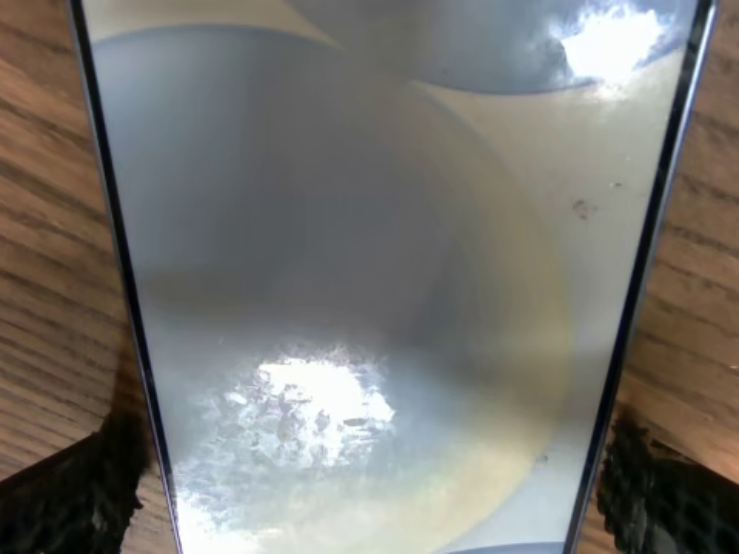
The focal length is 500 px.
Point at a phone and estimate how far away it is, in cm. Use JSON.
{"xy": [387, 162], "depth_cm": 7.3}
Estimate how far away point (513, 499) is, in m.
0.100
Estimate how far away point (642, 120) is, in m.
0.071
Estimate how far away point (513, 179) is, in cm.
7.4
